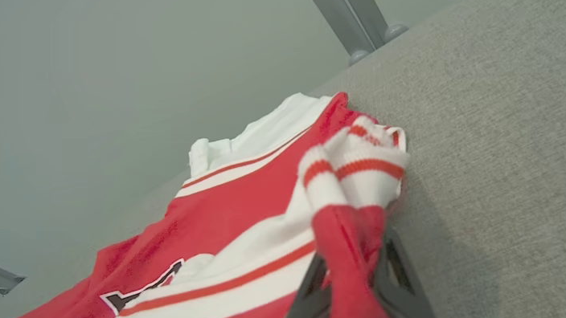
From the camera's point of view, is pixel (x=549, y=303) or pixel (x=282, y=157) farther away?
=> pixel (x=282, y=157)
I'd like the distance from the camera to pixel (x=272, y=63).
=> 0.650 meters
What is the distance between the camera and pixel (x=178, y=130)?
=> 0.738 meters
How far is pixel (x=354, y=46) from where the picture was taken?
=> 0.627 meters
Pixel (x=564, y=185) to pixel (x=231, y=189), how far?
=> 0.199 meters
Tell me the distance from the viewpoint to pixel (x=564, y=185).
=> 0.140 meters
Give me the range from the camera to pixel (x=231, y=189).
=> 0.278 meters
